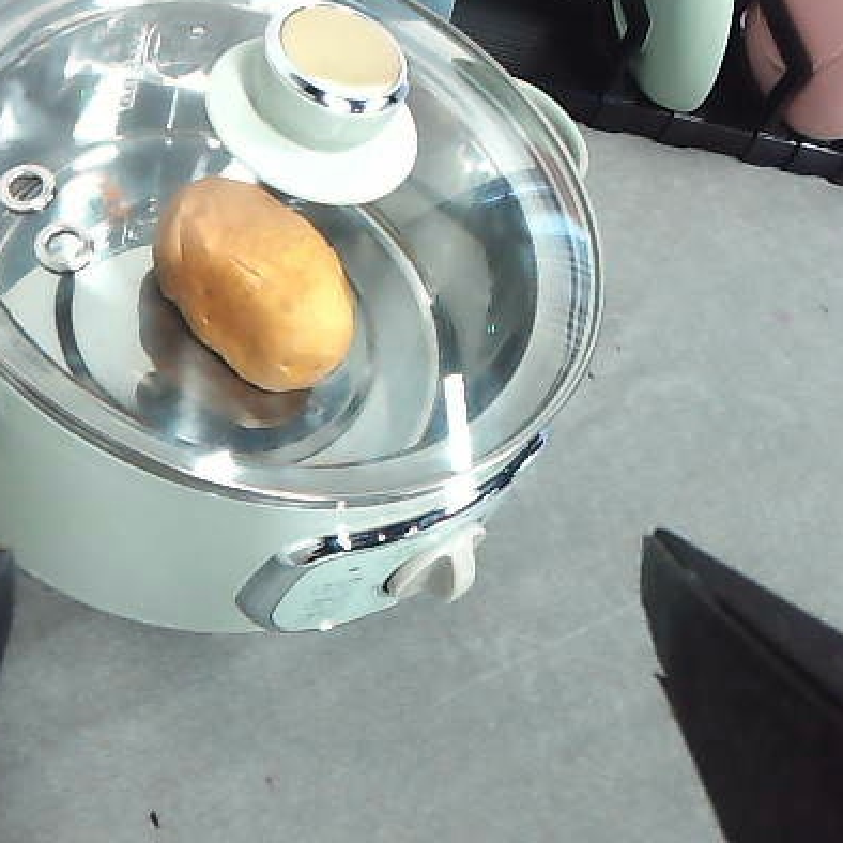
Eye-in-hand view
What would the brown-orange potato seen at x=255, y=279 measure tip to tip? I need it in cm. 9.1
Find the true width of the brown-orange potato seen at x=255, y=279. I need it in cm. 6.3
Range to the brown-orange potato seen at x=255, y=279? I need it in cm. 35.8
